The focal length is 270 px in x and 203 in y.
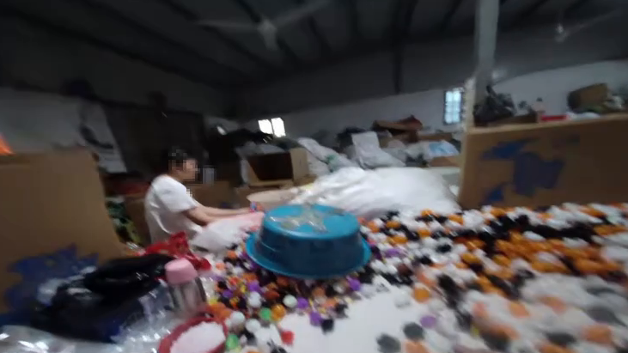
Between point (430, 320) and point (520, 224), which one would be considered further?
point (520, 224)

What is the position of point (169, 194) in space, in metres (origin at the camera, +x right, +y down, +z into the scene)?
(-0.754, 0.128, 1.330)

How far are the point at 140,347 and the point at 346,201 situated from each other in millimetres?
924

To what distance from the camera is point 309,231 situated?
72.7 cm

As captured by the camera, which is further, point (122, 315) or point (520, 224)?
point (520, 224)

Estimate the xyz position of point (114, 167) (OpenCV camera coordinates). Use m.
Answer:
(-3.664, -0.225, 4.690)

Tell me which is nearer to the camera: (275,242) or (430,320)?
(430,320)

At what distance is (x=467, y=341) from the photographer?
1.652ft

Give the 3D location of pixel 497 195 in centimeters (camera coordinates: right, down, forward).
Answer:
(78.6, 12.3, 128.4)

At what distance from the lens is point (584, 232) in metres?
0.802

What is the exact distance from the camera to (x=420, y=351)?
47.8cm

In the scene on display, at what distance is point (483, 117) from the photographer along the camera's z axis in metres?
2.364

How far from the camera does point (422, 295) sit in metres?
0.665

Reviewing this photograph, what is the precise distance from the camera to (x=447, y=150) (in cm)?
354.7

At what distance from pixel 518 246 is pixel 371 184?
623mm

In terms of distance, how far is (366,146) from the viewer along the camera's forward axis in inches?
154.66

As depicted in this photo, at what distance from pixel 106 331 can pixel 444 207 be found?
3.655 ft

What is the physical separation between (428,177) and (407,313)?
864 mm

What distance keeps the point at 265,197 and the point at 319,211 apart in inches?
38.82

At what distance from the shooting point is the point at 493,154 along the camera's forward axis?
1.213 m

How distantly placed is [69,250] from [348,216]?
0.815m
